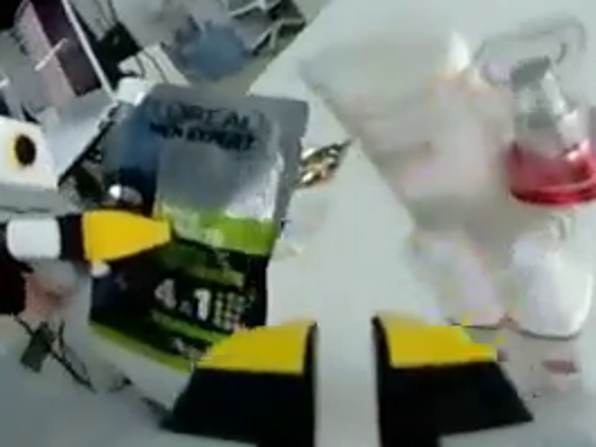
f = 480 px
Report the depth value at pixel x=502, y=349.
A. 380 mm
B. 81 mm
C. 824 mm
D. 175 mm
D
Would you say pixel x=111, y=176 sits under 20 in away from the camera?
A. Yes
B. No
A
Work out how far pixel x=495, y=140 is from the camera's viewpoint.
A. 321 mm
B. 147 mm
B
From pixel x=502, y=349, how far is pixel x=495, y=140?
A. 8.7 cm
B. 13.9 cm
A
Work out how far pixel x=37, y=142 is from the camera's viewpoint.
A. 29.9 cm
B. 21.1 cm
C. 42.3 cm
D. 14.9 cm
A
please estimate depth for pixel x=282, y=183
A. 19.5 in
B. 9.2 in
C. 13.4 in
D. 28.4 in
B
